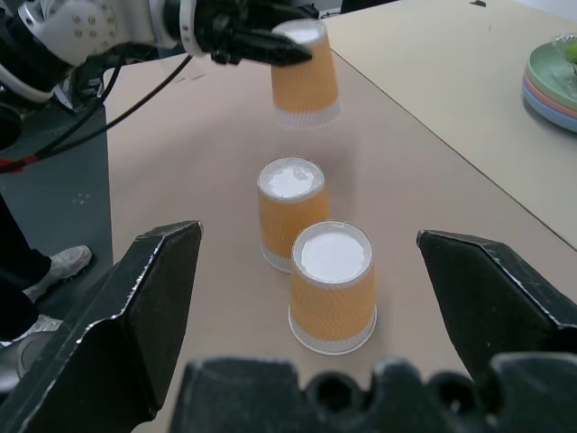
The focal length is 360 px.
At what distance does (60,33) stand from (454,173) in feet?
1.289

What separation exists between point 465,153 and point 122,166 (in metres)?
0.412

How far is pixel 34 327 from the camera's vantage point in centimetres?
105.6

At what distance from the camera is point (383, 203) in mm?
364

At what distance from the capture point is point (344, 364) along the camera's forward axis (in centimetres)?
25.7

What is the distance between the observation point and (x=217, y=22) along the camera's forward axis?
30.1cm

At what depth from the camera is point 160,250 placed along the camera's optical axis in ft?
0.237

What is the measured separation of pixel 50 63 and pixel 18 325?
1.002 metres

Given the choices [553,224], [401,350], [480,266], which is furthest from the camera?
[553,224]

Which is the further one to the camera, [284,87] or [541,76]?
[541,76]

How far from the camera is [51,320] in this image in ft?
3.637

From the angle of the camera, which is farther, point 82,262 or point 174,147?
point 82,262

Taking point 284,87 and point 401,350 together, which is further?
point 284,87

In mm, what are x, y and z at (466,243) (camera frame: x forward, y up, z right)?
(79, -6, 41)

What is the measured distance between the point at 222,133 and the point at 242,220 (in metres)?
0.164

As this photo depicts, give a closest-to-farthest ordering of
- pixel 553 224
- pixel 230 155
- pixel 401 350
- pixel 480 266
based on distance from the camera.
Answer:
pixel 480 266 < pixel 401 350 < pixel 553 224 < pixel 230 155

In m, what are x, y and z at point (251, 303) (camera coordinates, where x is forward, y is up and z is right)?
(0.297, -0.073, -0.027)

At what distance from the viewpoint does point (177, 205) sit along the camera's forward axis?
388mm

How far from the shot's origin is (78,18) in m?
0.283

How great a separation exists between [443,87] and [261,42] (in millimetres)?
326

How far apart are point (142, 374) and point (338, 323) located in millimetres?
189

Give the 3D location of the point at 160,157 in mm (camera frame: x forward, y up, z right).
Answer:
(450, 73, -155)

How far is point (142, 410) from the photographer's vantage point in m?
0.068
